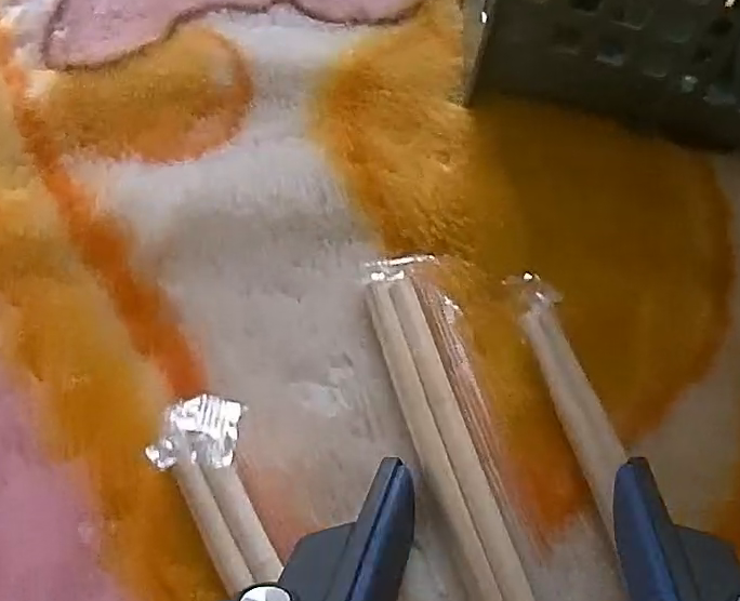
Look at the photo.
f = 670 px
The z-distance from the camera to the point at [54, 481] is 11.4 cm.
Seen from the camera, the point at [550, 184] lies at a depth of 17.2 cm.
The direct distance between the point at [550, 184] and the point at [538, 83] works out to 3.5 cm.
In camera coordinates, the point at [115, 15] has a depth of 18.9 cm.
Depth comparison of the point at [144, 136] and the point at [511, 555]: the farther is the point at [144, 136].
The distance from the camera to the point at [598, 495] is 12.4 cm.
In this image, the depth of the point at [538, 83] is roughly 18.5 cm.
